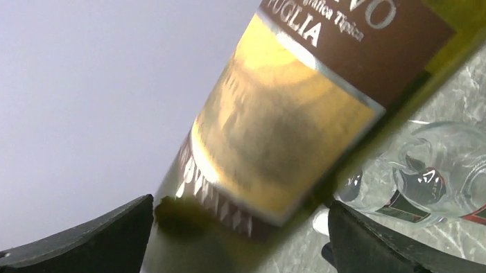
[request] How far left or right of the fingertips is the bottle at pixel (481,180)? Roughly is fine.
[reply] I'd say 8 inches to the right.
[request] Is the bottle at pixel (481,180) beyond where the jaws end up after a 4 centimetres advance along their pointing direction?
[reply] yes
